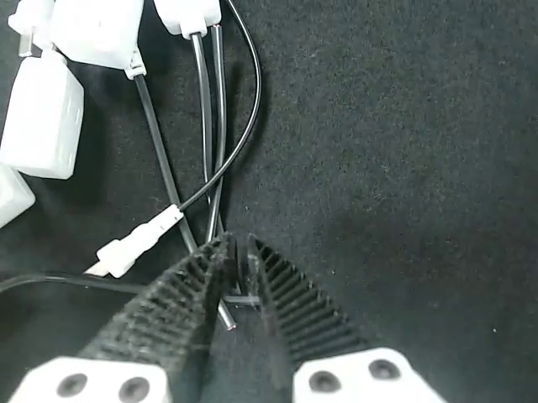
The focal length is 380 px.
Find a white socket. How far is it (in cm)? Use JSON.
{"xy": [189, 13], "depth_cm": 17.1}
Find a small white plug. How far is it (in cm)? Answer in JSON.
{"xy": [135, 243], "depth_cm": 16.8}
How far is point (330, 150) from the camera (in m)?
0.183
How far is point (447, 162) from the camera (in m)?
0.180
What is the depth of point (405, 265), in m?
0.177
